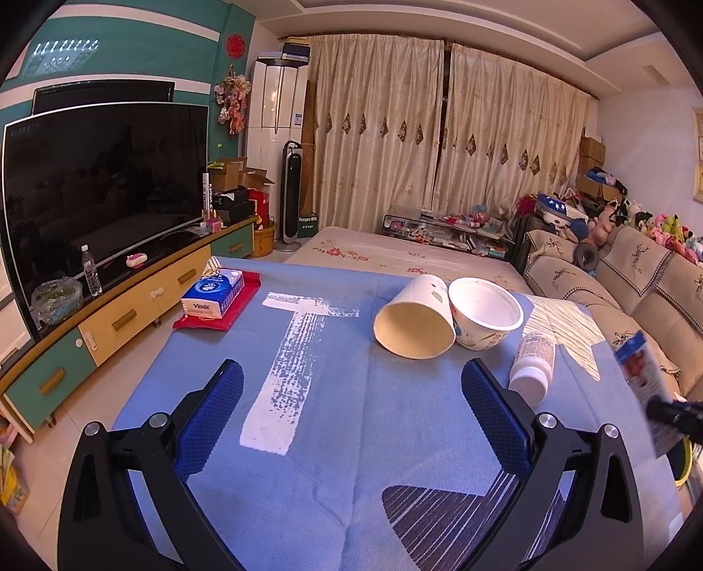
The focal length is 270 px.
Camera-to-spot at (447, 74) range, in metres? Just the number. 1.90
In the actual world, the spot at (164, 198) is how far from the spot at (423, 370), in metres? Just the number. 1.79
what is distance of the spot at (164, 198) to the camera
Give it in metres. Just the number. 1.35
Which lies at the greater depth: the spot at (443, 431) or the spot at (490, 197)? spot at (490, 197)
